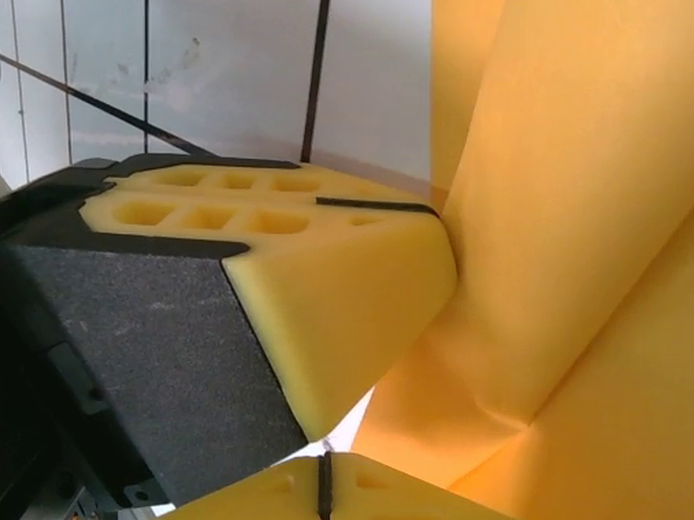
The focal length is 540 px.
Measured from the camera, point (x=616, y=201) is 0.076 m away.
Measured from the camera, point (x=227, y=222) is 0.089 m away.
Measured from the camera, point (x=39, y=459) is 0.097 m away.
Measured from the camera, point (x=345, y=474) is 0.079 m away.
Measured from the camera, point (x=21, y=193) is 0.104 m away.
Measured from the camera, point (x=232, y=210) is 0.093 m away.
